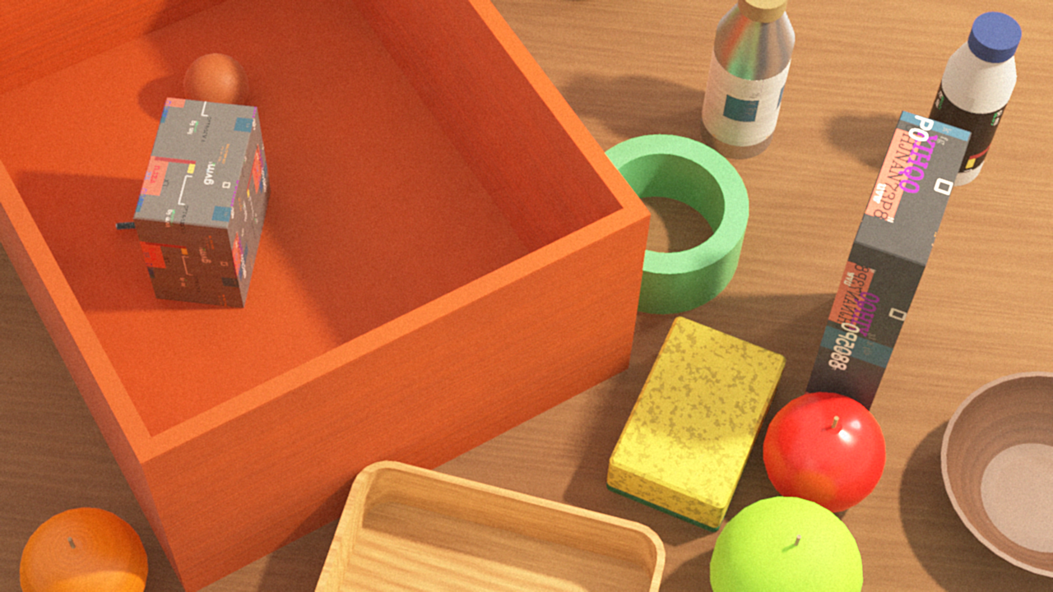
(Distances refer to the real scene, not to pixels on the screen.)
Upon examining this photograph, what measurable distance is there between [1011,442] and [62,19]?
2.189ft

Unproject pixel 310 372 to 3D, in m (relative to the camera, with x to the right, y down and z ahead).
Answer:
(-0.110, 0.039, 0.923)

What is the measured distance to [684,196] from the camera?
1185mm

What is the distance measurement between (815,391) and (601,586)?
175mm

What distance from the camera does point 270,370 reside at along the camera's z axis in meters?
1.114

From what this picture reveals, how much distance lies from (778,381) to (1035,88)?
12.54 inches

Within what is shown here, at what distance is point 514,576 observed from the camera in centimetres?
104.6

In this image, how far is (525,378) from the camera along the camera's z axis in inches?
41.54

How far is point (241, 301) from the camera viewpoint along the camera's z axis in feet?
3.705

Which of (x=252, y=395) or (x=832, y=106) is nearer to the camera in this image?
(x=252, y=395)

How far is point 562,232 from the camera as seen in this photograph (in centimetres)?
108.9

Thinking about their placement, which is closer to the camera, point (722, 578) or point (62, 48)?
point (722, 578)

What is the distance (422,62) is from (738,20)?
212 mm

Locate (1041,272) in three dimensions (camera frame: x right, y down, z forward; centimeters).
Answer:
(33.2, -1.5, 116.8)

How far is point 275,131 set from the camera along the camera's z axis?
3.971 feet

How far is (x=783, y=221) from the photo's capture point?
3.887 feet
